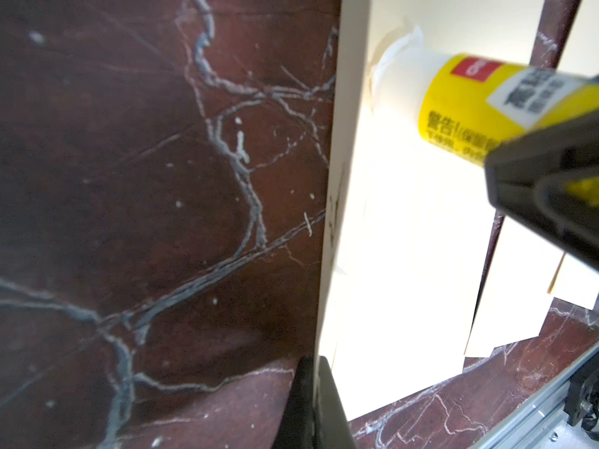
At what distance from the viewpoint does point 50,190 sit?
2.58 inches

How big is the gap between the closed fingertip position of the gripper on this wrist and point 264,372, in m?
0.02

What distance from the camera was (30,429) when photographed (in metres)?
0.08

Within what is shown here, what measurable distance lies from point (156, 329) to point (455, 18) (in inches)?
6.08

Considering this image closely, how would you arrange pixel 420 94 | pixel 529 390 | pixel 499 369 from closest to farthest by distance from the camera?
1. pixel 420 94
2. pixel 499 369
3. pixel 529 390

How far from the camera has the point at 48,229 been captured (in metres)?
0.07

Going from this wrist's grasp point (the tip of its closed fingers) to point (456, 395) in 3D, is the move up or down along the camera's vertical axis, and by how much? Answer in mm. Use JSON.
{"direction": "down", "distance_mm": 64}

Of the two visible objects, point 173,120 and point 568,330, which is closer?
point 173,120

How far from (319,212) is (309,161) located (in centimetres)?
1.8

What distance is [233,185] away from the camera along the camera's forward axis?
3.22 inches

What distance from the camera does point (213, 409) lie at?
0.10 metres

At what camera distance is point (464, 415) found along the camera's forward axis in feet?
0.61

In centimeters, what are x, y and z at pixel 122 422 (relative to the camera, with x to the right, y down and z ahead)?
(-5.9, 6.2, 8.7)

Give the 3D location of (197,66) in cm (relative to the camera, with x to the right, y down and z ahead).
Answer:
(-2.8, -4.1, 7.0)

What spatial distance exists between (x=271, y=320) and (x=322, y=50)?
92mm

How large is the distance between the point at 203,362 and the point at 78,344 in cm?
3.7

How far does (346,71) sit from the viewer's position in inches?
3.36

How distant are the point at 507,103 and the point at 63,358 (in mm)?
135

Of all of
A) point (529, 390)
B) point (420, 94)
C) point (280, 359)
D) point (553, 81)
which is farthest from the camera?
point (529, 390)

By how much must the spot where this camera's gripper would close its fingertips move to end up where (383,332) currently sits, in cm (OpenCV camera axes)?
(3.8, 0.1, 3.1)

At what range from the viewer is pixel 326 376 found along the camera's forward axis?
0.08m

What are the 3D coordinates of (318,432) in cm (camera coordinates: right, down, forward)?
(0.5, 4.8, 6.3)

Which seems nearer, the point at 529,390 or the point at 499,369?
the point at 499,369

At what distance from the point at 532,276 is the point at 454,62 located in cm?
18.0

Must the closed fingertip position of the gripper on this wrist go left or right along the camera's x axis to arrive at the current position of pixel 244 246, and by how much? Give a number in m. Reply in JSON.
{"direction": "left", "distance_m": 0.024}

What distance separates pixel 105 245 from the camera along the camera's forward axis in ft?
0.24
